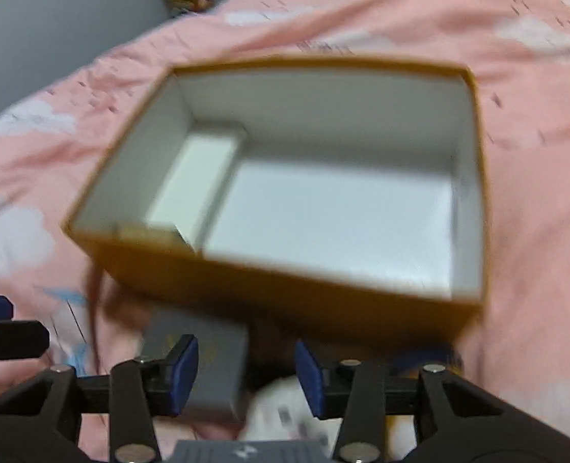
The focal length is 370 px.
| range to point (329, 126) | 38.4 centimetres |
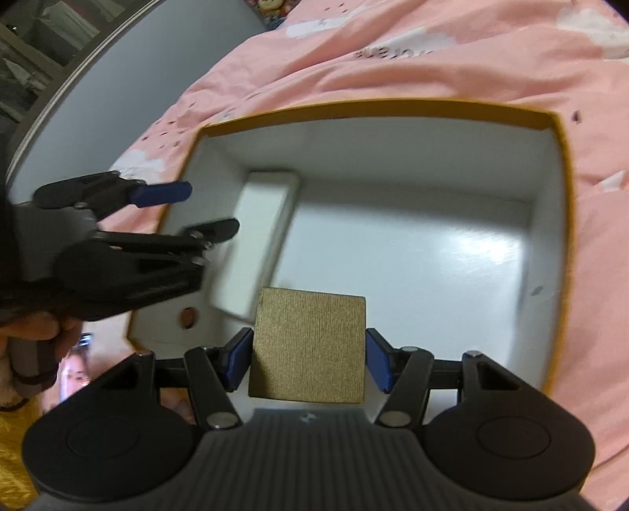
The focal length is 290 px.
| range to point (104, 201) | 17.1 centimetres |
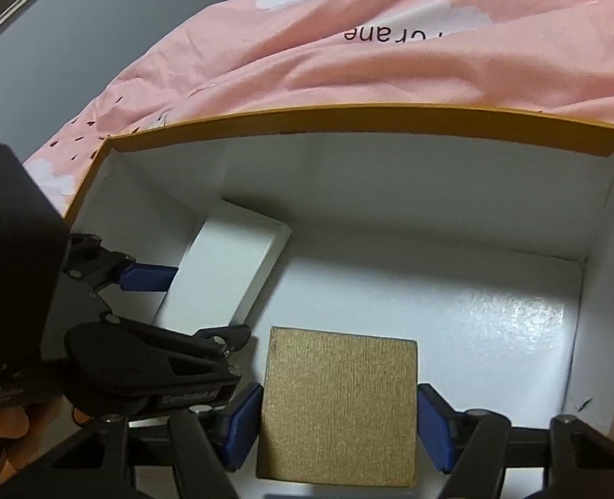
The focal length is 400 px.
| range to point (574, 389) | 14.8 centimetres |
